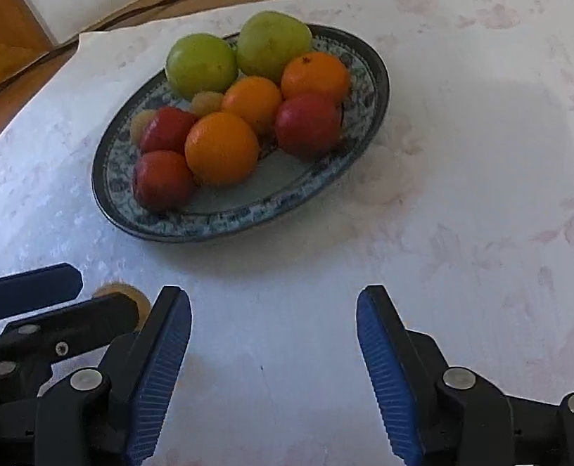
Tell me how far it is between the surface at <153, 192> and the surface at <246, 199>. 4 cm
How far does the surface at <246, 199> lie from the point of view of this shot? 21 cm
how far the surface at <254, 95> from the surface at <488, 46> 15 cm
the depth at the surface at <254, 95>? 21 cm
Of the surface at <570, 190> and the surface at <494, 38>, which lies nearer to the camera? the surface at <570, 190>
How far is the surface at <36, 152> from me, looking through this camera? 31 cm
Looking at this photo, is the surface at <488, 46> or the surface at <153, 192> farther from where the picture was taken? the surface at <488, 46>
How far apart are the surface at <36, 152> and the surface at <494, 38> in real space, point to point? 35 cm
